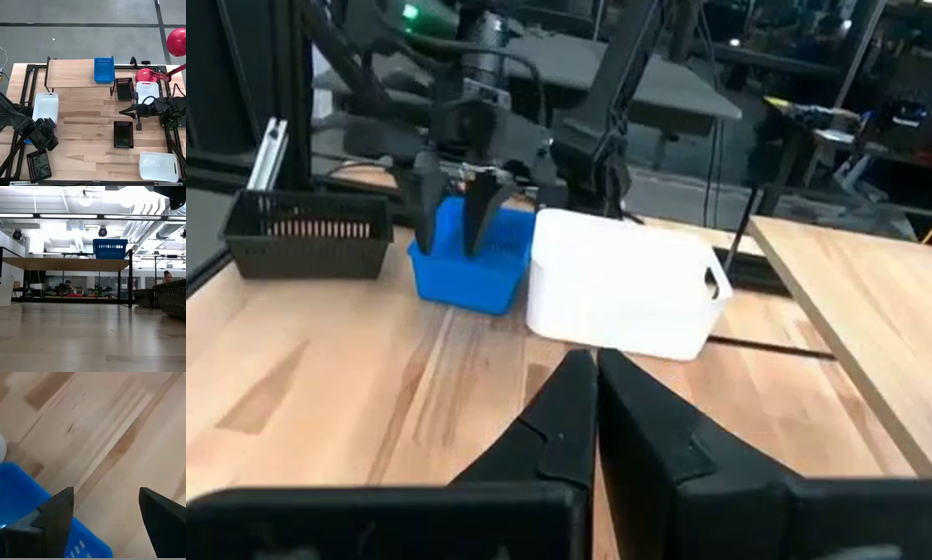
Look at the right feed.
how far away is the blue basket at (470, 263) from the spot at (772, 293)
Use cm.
approximately 42.0 cm

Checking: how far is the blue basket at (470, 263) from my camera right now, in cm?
approximately 52.8 cm

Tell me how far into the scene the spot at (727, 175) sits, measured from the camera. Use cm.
approximately 363.8 cm

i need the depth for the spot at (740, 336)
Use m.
approximately 0.616 m

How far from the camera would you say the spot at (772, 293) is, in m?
approximately 0.727 m

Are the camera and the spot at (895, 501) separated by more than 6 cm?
no

